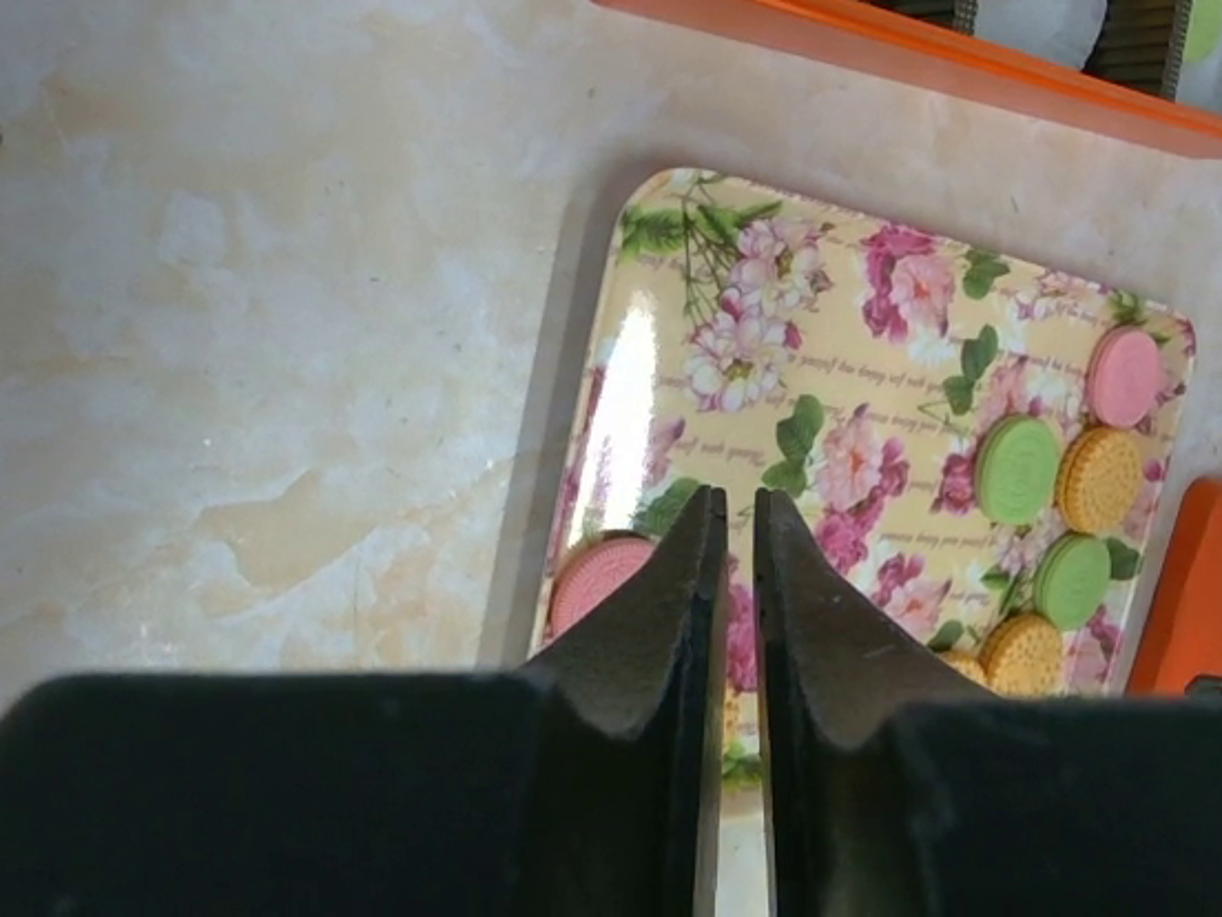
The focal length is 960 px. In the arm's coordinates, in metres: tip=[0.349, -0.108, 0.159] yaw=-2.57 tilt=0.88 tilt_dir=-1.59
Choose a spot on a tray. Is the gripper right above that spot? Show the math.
Tray: at (817, 346)
Where the gripper would land: (458, 381)
Error right in the image ≈ 0.122 m
Error up in the image ≈ 0.001 m
Image right, in the arm's axes = (cos(yaw), sin(yaw)) = (cos(-2.57), sin(-2.57)) = (-0.841, -0.541)
Image up, in the arm's axes = (-sin(yaw), cos(yaw)) = (0.541, -0.841)
Move = error right × image right + error up × image up = 0.122 × (-0.841, -0.541) + 0.001 × (0.541, -0.841) = (-0.102, -0.067) m
New position = tip + move = (0.349, -0.108) + (-0.102, -0.067) = (0.247, -0.175) m
Length of the move = √((-0.102)² + (-0.067)²) = 0.122 m
Lined up (within 0.02 m)? 0.122 ≥ 0.02, so no
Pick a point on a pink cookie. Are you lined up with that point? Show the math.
Pink cookie: at (1125, 364)
Where the gripper would land: (458, 381)
Error right in the image ≈ 0.289 m
Error up in the image ≈ -0.019 m
Image right, in the arm's axes = (cos(yaw), sin(yaw)) = (cos(-2.57), sin(-2.57)) = (-0.841, -0.541)
Image up, in the arm's axes = (-sin(yaw), cos(yaw)) = (0.541, -0.841)
Move = error right × image right + error up × image up = 0.289 × (-0.841, -0.541) + (-0.019) × (0.541, -0.841) = (-0.253, -0.140) m
New position = tip + move = (0.349, -0.108) + (-0.253, -0.140) = (0.096, -0.248) m
Length of the move = √((-0.253)² + (-0.140)²) = 0.289 m
Lined up (within 0.02 m)? 0.289 ≥ 0.02, so no
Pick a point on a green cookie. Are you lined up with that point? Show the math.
Green cookie: at (1015, 468)
Where the gripper would land: (458, 381)
Error right in the image ≈ 0.218 m
Error up in the image ≈ -0.055 m
Image right, in the arm's axes = (cos(yaw), sin(yaw)) = (cos(-2.57), sin(-2.57)) = (-0.841, -0.541)
Image up, in the arm's axes = (-sin(yaw), cos(yaw)) = (0.541, -0.841)
Move = error right × image right + error up × image up = 0.218 × (-0.841, -0.541) + (-0.055) × (0.541, -0.841) = (-0.213, -0.072) m
New position = tip + move = (0.349, -0.108) + (-0.213, -0.072) = (0.136, -0.180) m
Length of the move = √((-0.213)² + (-0.072)²) = 0.225 m
Lined up (within 0.02 m)? 0.225 ≥ 0.02, so no
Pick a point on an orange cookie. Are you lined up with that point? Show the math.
Orange cookie: at (1099, 483)
Where the gripper would land: (458, 381)
Error right in the image ≈ 0.270 m
Error up in the image ≈ -0.069 m
Image right, in the arm's axes = (cos(yaw), sin(yaw)) = (cos(-2.57), sin(-2.57)) = (-0.841, -0.541)
Image up, in the arm's axes = (-sin(yaw), cos(yaw)) = (0.541, -0.841)
Move = error right × image right + error up × image up = 0.270 × (-0.841, -0.541) + (-0.069) × (0.541, -0.841) = (-0.264, -0.088) m
New position = tip + move = (0.349, -0.108) + (-0.264, -0.088) = (0.085, -0.196) m
Length of the move = √((-0.264)² + (-0.088)²) = 0.278 m
Lined up (within 0.02 m)? 0.278 ≥ 0.02, so no
